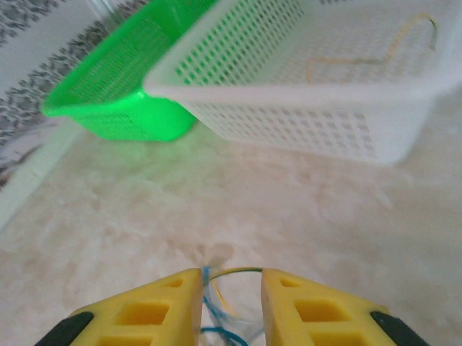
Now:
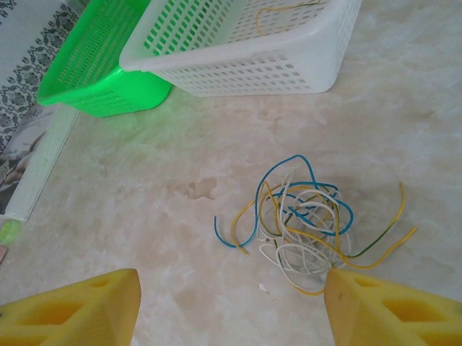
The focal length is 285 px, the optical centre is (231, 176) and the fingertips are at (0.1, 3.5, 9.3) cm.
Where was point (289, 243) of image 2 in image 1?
out of view
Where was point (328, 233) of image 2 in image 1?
out of view
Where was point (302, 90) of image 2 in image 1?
[361, 157]
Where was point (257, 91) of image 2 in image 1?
[301, 147]
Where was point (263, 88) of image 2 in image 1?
[311, 145]
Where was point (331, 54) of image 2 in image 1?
[417, 124]
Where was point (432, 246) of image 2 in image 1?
out of view
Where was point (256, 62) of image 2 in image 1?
[319, 115]
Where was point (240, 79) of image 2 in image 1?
[286, 130]
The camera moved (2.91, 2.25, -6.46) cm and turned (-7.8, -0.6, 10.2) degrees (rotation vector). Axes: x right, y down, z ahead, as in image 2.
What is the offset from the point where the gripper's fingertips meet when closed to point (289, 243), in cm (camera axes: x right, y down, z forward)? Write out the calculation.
In image 1: out of view, so can't triangulate
Depth by eye ≈ 22.9 cm
Right of the camera = (x - centre x) · depth / focal length = (289 - 231) · 22.9 / 285 = 4.7 cm
Down from the camera = (y - centre y) · depth / focal length = (243 - 176) · 22.9 / 285 = 5.4 cm
Offset = (right, down, depth) - fingertips = (4.7, 5.4, 22.9) - (0.1, 3.5, 9.3) = (4.6, 1.9, 13.6) cm
Between the fingers? no
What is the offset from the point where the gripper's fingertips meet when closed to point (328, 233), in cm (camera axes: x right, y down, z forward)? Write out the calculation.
In image 1: out of view, so can't triangulate
Depth by eye ≈ 21.5 cm
Right of the camera = (x - centre x) · depth / focal length = (328 - 231) · 21.5 / 285 = 7.3 cm
Down from the camera = (y - centre y) · depth / focal length = (233 - 176) · 21.5 / 285 = 4.3 cm
Offset = (right, down, depth) - fingertips = (7.3, 4.3, 21.5) - (0.1, 3.5, 9.3) = (7.2, 0.8, 12.2) cm
Between the fingers? no
